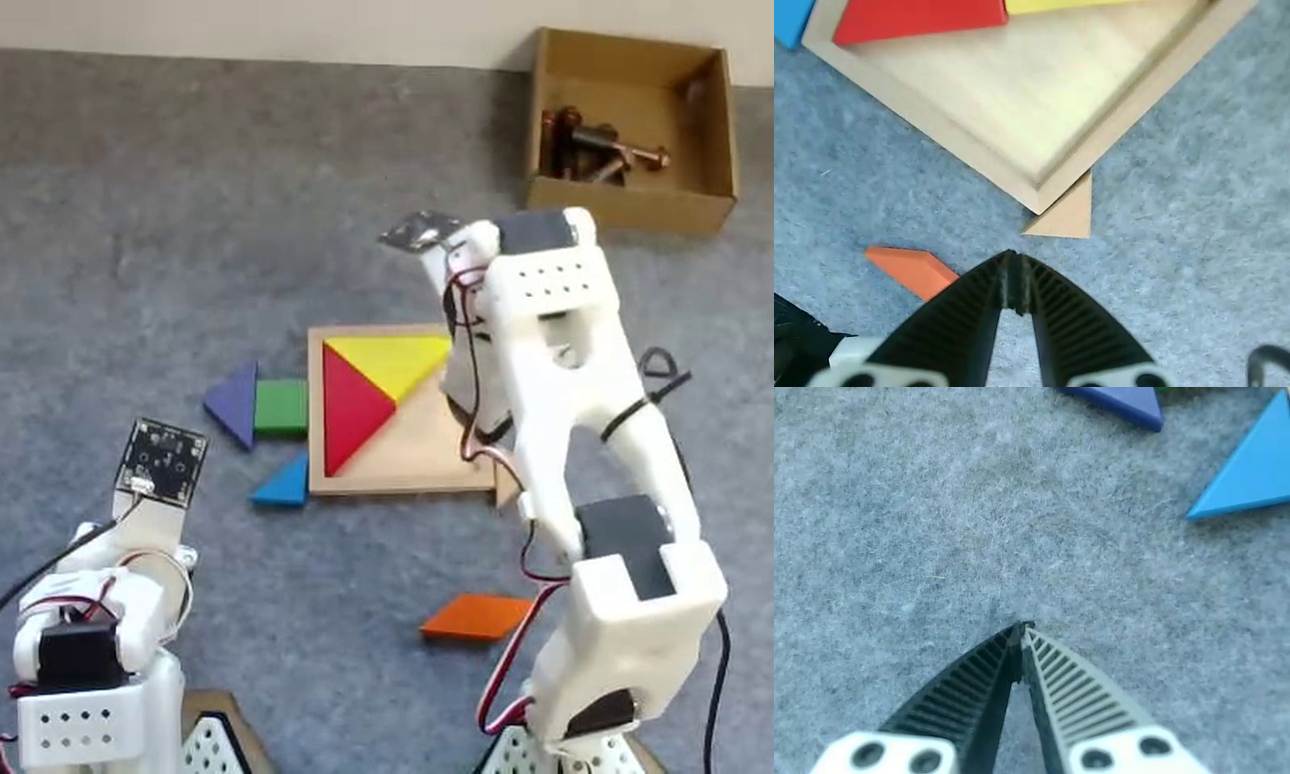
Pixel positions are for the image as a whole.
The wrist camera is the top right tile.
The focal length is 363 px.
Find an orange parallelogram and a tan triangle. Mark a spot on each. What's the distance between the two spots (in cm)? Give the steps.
Orange parallelogram: at (911, 270), depth ≈ 20.4 cm
Tan triangle: at (1066, 219), depth ≈ 17.3 cm
Difference in the image plane ≈ 9.0 cm
Depth difference = 20.4 − 17.3 = 3.1 cm
Distance = √(difference in the image plane² + depth difference²) = √(9.0² + 3.1²) = 9.5 cm
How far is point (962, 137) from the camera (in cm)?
15.8
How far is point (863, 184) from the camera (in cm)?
18.7
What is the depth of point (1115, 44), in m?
0.138
